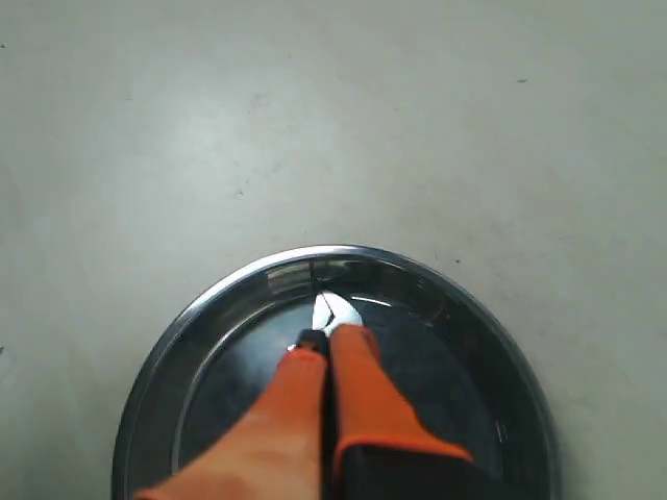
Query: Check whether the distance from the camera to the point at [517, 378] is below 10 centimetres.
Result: no
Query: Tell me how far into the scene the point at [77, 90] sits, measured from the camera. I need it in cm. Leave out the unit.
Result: 41.5
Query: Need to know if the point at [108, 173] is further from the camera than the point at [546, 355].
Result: yes
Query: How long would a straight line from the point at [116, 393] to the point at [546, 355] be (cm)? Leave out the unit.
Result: 26.2
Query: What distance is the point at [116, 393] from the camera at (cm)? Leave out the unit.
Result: 32.4
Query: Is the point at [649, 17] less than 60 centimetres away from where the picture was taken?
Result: yes
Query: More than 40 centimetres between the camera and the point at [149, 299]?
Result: no
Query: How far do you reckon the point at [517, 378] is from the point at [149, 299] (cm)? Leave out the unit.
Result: 23.2
